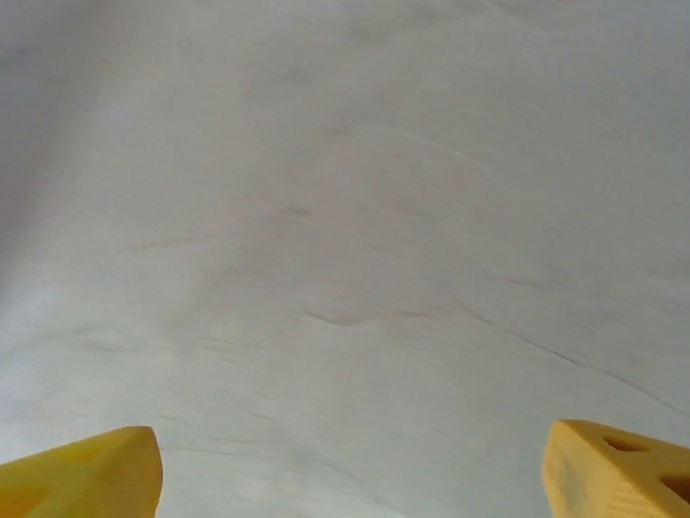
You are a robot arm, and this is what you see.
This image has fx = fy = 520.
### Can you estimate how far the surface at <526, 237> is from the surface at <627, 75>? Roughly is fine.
7 centimetres.

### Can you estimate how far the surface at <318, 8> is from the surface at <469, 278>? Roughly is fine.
14 centimetres.

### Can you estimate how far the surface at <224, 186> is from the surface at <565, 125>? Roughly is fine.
15 centimetres.

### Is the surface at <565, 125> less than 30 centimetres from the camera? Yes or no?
Yes.

